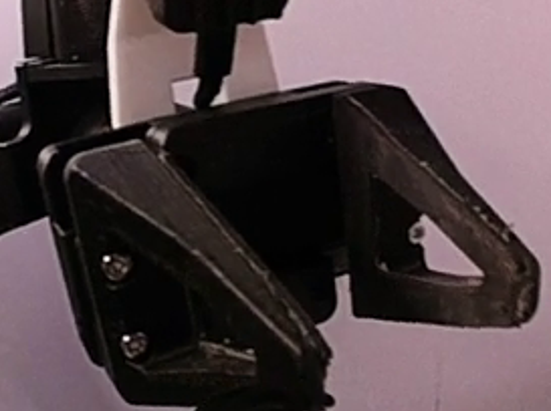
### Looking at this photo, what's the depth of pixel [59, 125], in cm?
27.7 centimetres, roughly.

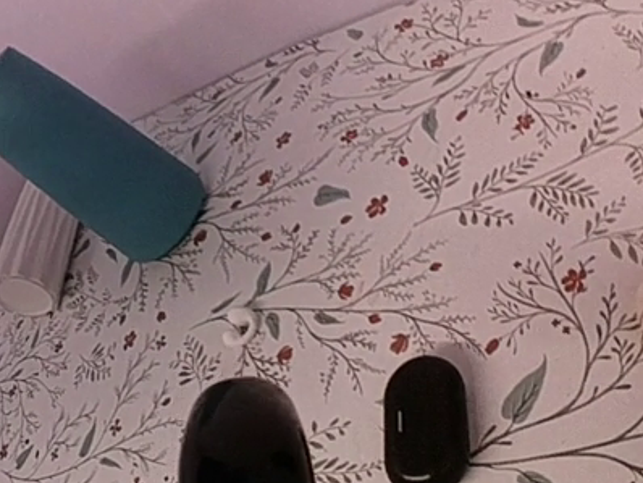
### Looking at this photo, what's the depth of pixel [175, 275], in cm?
44.4 centimetres, roughly.

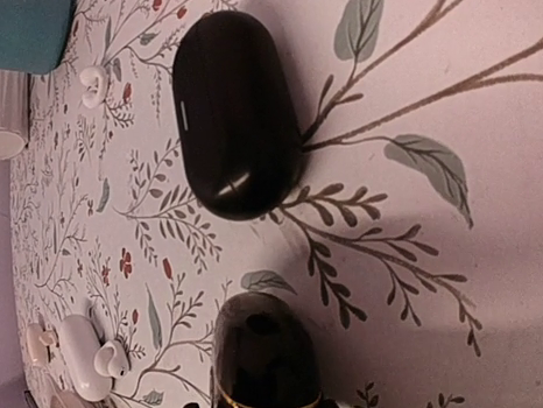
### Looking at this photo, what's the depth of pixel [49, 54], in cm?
31.1 centimetres, roughly.

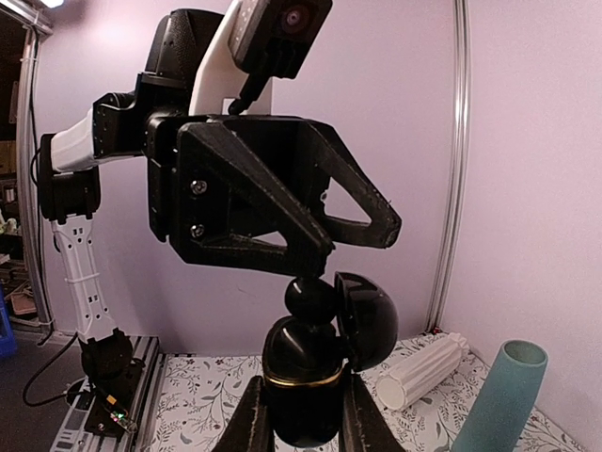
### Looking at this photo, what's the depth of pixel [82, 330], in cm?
39.9 centimetres, roughly.

